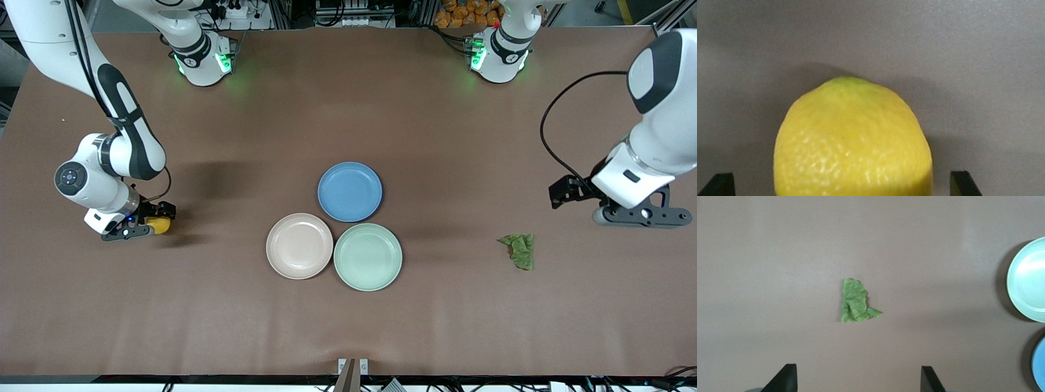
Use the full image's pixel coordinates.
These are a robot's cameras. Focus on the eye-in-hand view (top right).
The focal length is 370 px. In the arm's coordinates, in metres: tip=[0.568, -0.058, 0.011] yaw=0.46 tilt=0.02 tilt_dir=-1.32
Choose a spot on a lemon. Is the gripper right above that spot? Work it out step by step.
Lemon: at (851, 168)
Spot straight below the gripper: (843, 177)
Gap right in the image ≈ 0.006 m
Gap up in the image ≈ 0.025 m
Image right, in the arm's axes = (cos(yaw), sin(yaw)) = (cos(0.46), sin(0.46)) = (0.896, 0.444)
Image up, in the arm's axes = (-sin(yaw), cos(yaw)) = (-0.444, 0.896)
Move = gap right × image right + gap up × image up = 0.006 × (0.896, 0.444) + 0.025 × (-0.444, 0.896) = (-0.006, 0.025) m
Goal = tip + move = (0.568, -0.058) + (-0.006, 0.025) = (0.562, -0.033) m
Length of the move = √((-0.006)² + 0.025²) = 0.026 m
Lined up (within 0.02 m)? 0.026 ≥ 0.02, so no
